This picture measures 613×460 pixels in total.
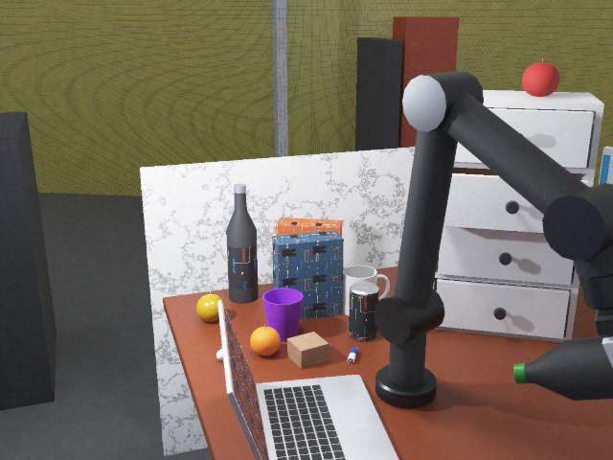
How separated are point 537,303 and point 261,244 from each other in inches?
34.49

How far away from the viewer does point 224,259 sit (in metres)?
2.039

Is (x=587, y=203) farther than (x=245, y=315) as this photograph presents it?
No

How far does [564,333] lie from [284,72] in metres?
1.719

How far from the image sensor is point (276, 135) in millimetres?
2929

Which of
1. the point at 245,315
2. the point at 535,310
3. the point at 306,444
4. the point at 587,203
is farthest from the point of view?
the point at 245,315

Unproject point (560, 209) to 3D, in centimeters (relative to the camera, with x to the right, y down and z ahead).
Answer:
(34.3, -2.8, 90.9)

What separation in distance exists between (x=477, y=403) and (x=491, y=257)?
0.343 metres

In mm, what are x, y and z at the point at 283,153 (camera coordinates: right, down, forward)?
(-102, -332, 2934)

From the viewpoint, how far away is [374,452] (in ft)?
3.693

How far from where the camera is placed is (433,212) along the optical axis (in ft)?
3.760

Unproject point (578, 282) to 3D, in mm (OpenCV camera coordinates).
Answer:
(590, 113, 1461)

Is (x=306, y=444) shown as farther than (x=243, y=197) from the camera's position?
No

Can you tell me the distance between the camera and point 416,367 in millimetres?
1266

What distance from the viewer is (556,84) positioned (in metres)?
1.414

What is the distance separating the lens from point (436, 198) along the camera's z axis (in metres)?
1.136

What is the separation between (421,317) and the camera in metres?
1.221

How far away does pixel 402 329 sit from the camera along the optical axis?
1.218m

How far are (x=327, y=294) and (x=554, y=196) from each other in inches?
30.39

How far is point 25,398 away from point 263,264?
108.0cm

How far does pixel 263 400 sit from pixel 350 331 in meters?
0.324

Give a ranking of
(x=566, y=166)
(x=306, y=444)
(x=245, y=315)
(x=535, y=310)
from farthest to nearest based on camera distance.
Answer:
(x=245, y=315), (x=535, y=310), (x=566, y=166), (x=306, y=444)

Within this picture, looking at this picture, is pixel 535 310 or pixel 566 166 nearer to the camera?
pixel 566 166
